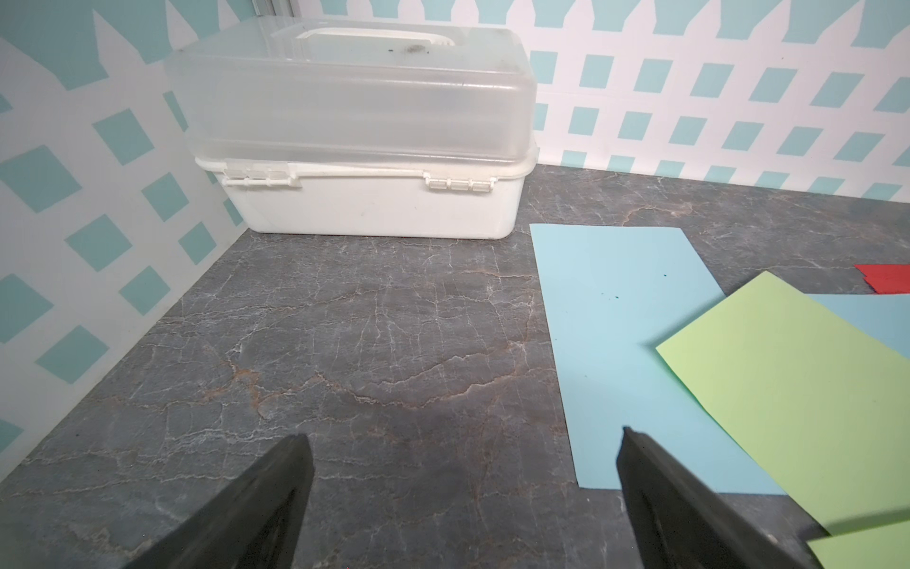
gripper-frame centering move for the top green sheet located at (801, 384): Right: 217 mm and down: 61 mm.
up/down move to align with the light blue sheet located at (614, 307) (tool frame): Down: 41 mm.
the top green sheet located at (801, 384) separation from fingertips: 243 mm.
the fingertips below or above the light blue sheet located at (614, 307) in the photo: Below.
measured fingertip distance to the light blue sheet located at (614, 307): 191 mm.
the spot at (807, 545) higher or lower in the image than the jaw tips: Lower.
